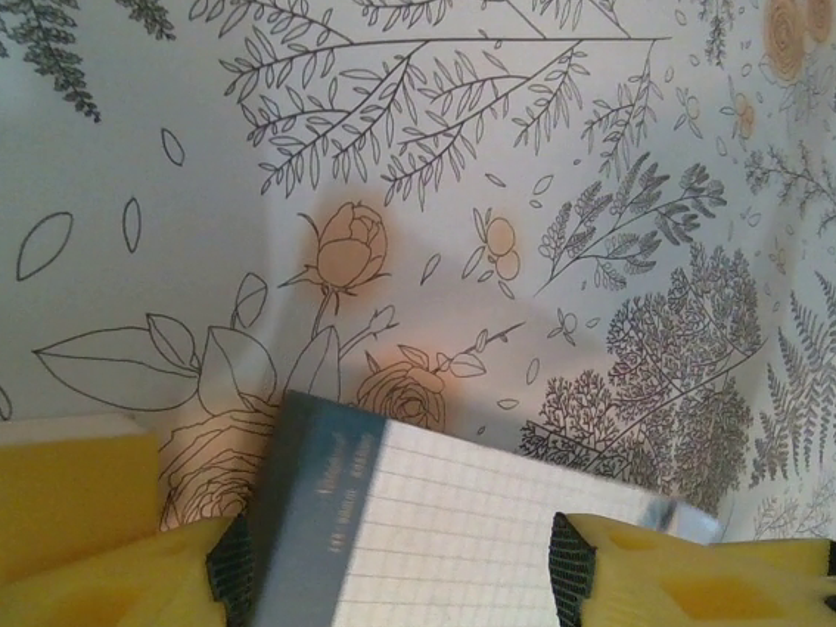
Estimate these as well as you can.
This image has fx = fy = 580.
Relative to the end effector, the yellow book at (16, 499) falls on the left.
In the eye-in-hand camera, the up/down gap between the gripper's aim and the yellow book at (16, 499) is 20 millimetres up.
Relative to the camera, the yellow book at (16, 499) sits at a depth of 74 millimetres.
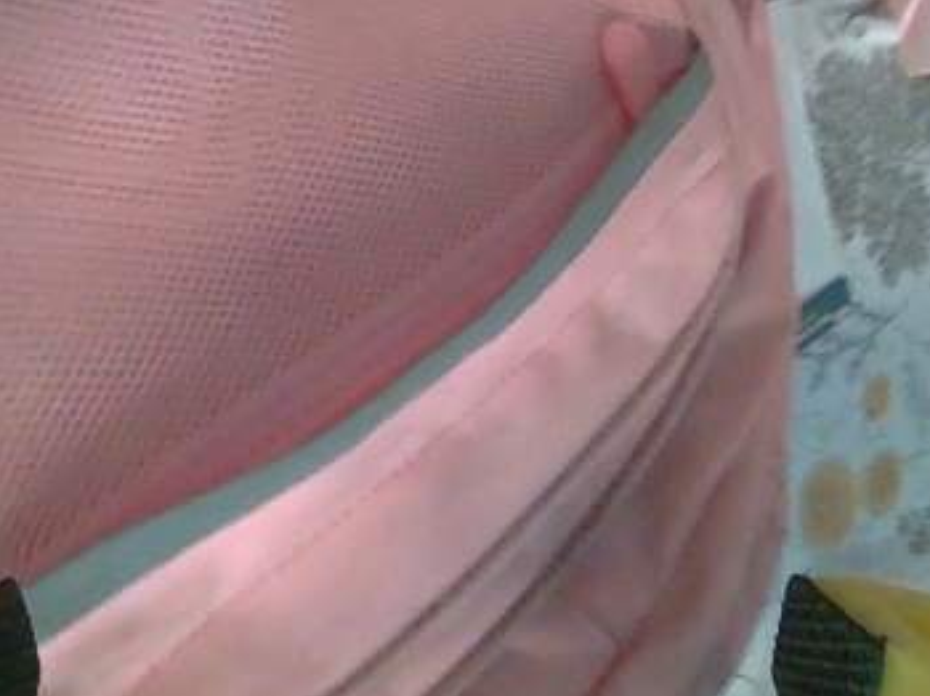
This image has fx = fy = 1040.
Relative to the end effector, the backpack at (155, 150) falls on the left.
In the eye-in-hand camera, the up/down gap between the gripper's aim and the backpack at (155, 150) is 11 millimetres up.
Relative to the camera, the backpack at (155, 150) sits at a depth of 174 millimetres.
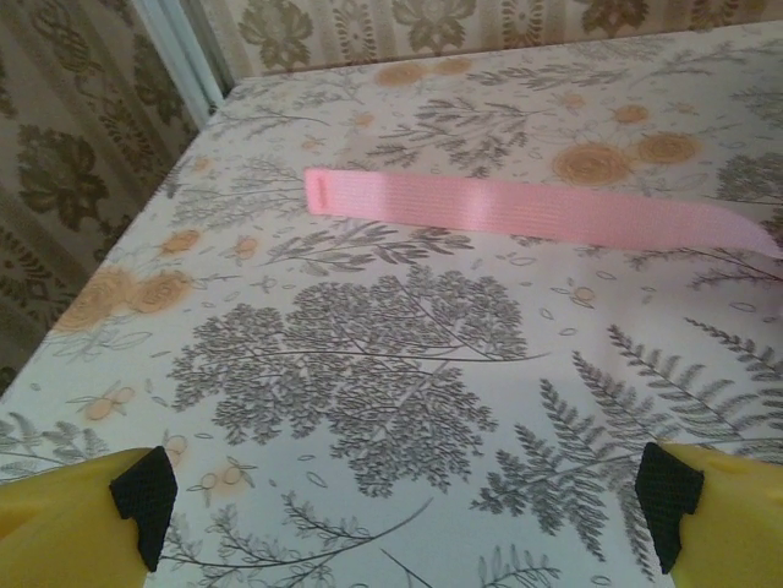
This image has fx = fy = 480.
Relative to the end effector, the pink strap at (607, 219) falls on the right.
In the eye-in-hand camera, the up/down gap between the gripper's aim and the pink strap at (607, 219) is 10 millimetres up.
Relative to the camera, the pink strap at (607, 219) sits at a depth of 211 millimetres.
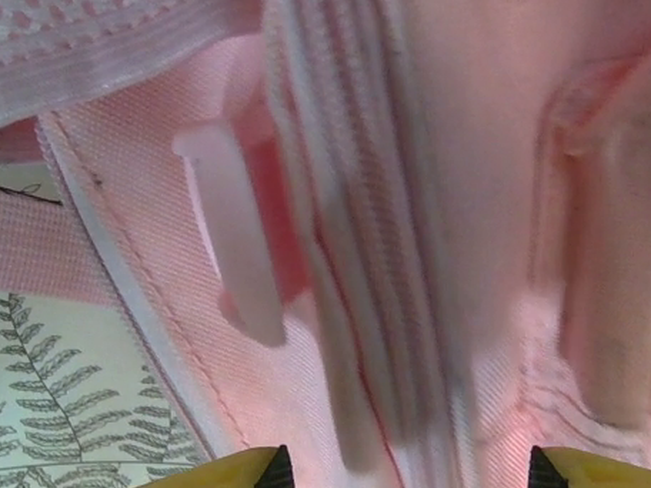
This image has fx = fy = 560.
Relative to the end effector, the pink strap at (17, 243) falls on the left.
In the eye-in-hand camera, the up/down gap between the gripper's aim and the pink strap at (17, 243) is 14 millimetres up.
Relative to the camera, the pink strap at (17, 243) sits at a depth of 146 millimetres.
